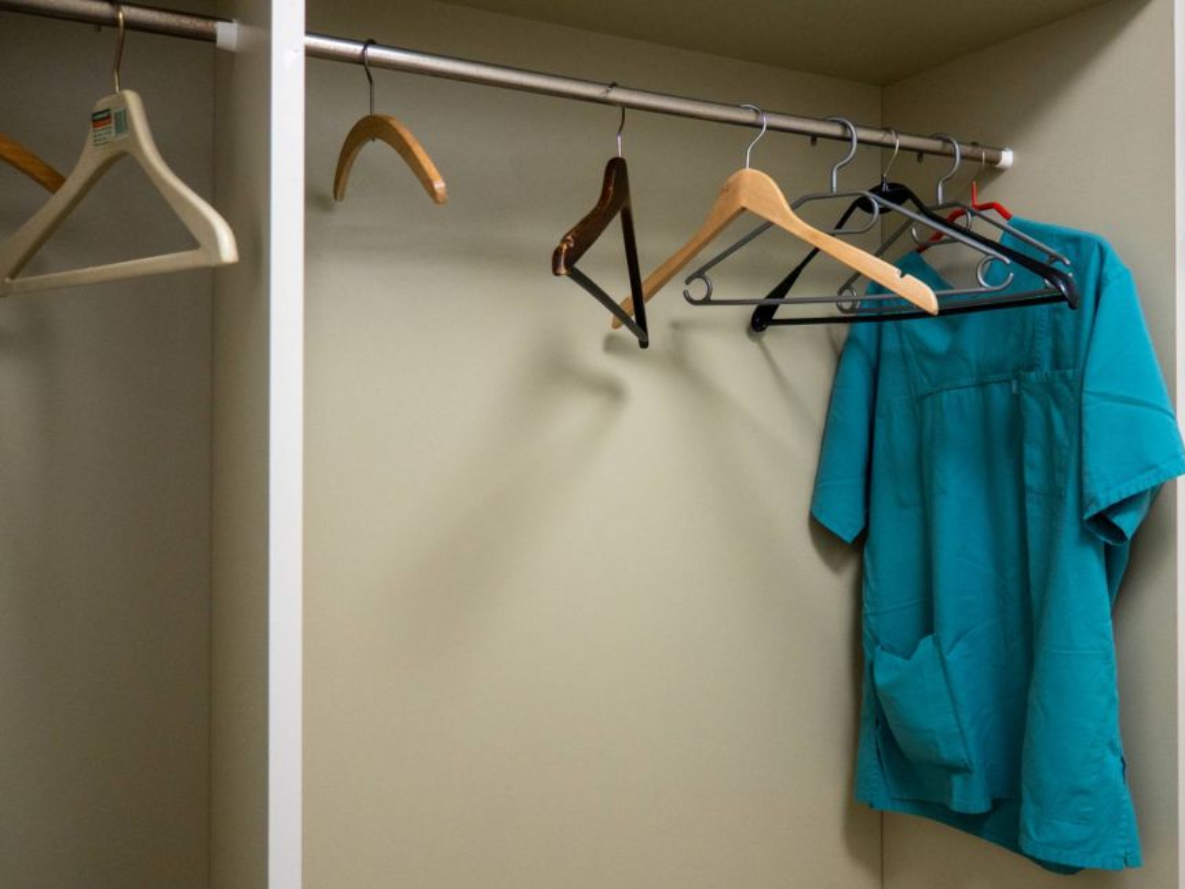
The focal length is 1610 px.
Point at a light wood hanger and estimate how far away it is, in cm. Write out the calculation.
Pixel: (783, 218)
Edge pixels: (705, 223), (933, 291)
Size in the image = √((933 − 705)² + (291 − 223)²) = 238 px
True size ≈ 29.0 cm
Distance from the camera = focal length × true size / size in the image = 1610 × 29.0 / 238 = 196.2 cm
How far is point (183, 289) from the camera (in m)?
1.987
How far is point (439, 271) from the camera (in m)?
2.120
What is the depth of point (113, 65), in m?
1.913
